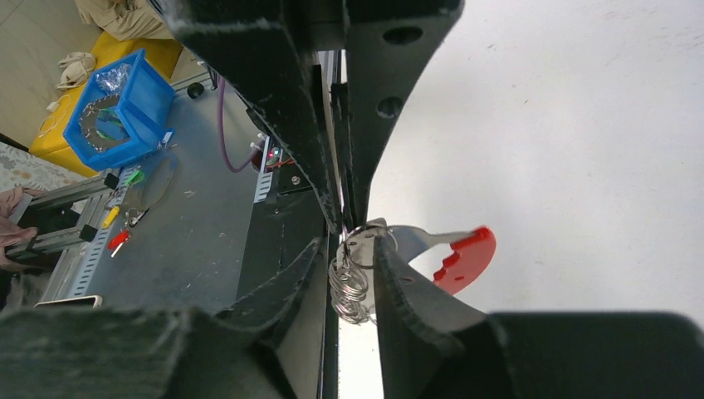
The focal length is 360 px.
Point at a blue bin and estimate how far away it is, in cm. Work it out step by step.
Pixel: (143, 107)
Endpoints: (73, 149), (165, 81)
Size in the image = √((165 - 73)² + (149 - 81)²) = 114 px
Real size ≈ 24.5 cm
Distance from the camera = focal length · real size / size in the image = 360 · 24.5 / 114 = 77.4 cm
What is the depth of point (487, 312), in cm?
36.8
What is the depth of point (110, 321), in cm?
3.3
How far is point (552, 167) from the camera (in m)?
0.421
